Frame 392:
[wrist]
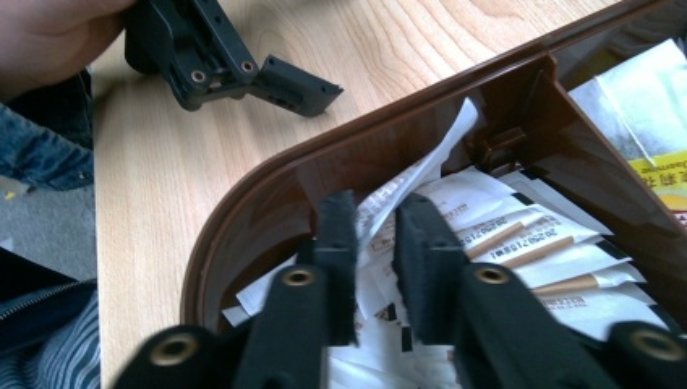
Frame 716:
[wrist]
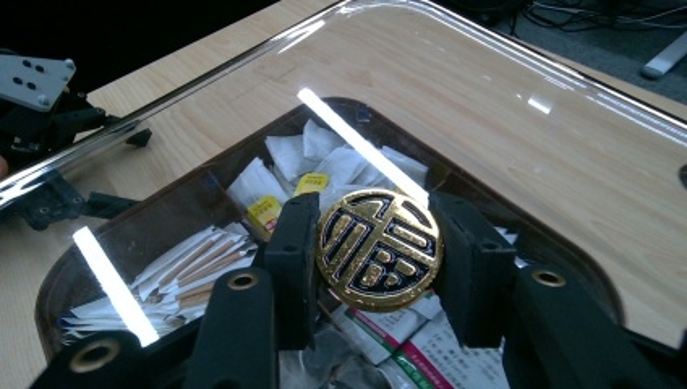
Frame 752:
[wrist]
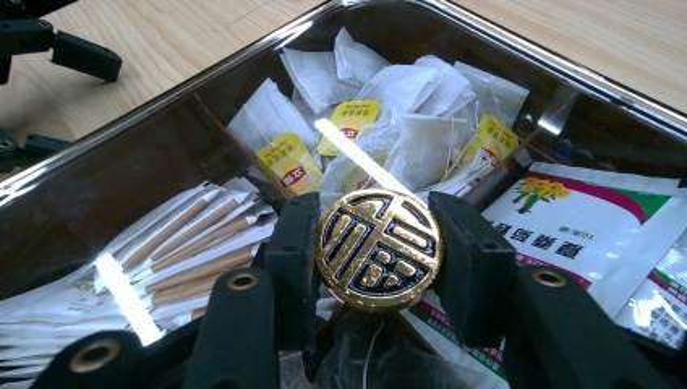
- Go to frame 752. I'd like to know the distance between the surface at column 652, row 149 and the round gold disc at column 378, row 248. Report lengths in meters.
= 0.132
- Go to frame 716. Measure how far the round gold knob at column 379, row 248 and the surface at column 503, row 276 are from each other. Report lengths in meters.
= 0.029
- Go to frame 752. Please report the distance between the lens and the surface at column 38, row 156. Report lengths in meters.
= 0.199
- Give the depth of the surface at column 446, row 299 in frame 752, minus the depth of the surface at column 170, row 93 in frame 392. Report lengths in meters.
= -0.136
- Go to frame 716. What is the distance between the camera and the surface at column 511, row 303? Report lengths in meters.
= 0.073
